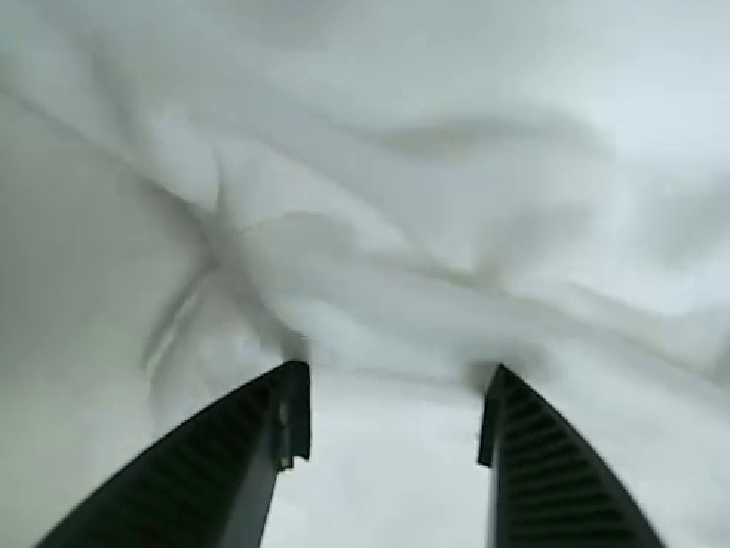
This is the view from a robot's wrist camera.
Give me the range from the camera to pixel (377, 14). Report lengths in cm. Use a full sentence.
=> The camera is separated from pixel (377, 14) by 11.8 cm.
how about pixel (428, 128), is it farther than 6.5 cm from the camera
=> yes
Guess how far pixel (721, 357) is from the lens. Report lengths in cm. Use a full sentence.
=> From the viewpoint of this photo, pixel (721, 357) is 14.3 cm away.
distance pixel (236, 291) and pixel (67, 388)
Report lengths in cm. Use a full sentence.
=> In the real scene, pixel (236, 291) and pixel (67, 388) are separated by 4.4 cm, point to point.
